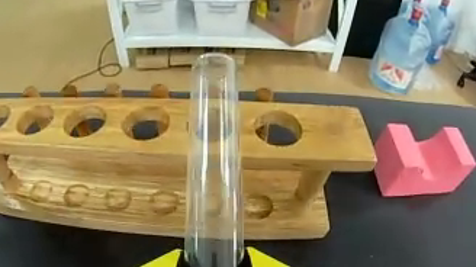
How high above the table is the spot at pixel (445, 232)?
roughly 0 cm
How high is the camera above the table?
roughly 18 cm
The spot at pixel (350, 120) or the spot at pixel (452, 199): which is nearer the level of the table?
the spot at pixel (452, 199)
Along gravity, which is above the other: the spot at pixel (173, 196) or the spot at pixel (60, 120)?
the spot at pixel (60, 120)
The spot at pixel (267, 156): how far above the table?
roughly 9 cm
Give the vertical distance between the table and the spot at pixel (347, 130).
roughly 9 cm
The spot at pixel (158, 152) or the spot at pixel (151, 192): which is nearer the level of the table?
the spot at pixel (151, 192)
